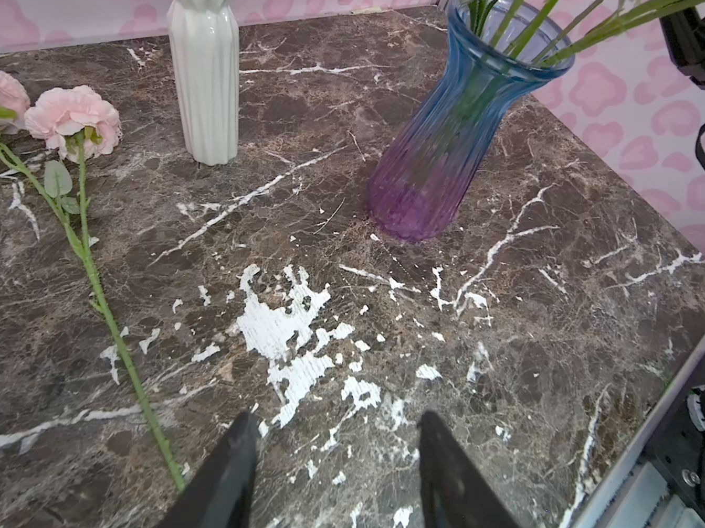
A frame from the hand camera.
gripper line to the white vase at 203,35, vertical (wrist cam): Up: 9.0 cm
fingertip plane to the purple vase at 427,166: 26.1 cm
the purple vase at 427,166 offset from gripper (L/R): Right: 8.5 cm
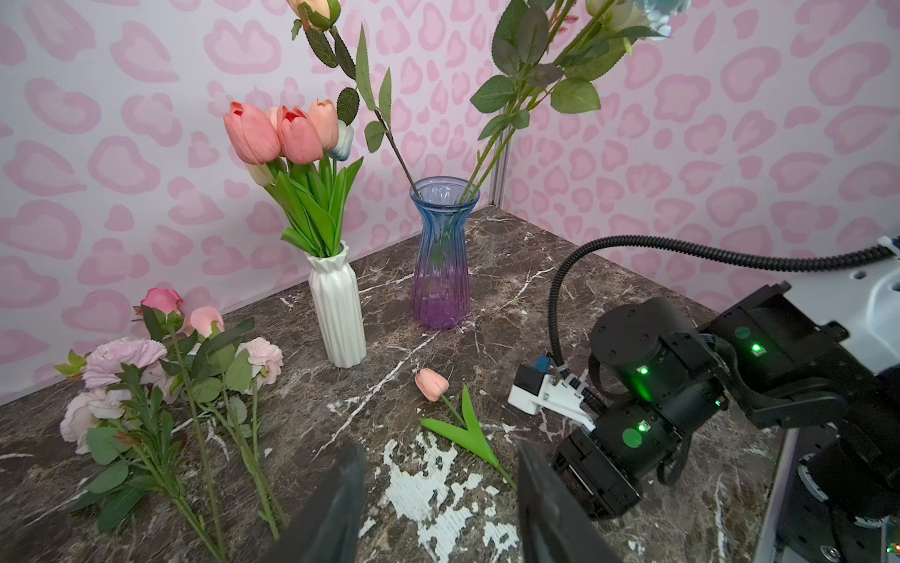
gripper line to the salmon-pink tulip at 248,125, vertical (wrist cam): Up: 7.7 cm
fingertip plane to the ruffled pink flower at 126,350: 22.5 cm
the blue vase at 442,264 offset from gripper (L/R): Right: 0.4 cm
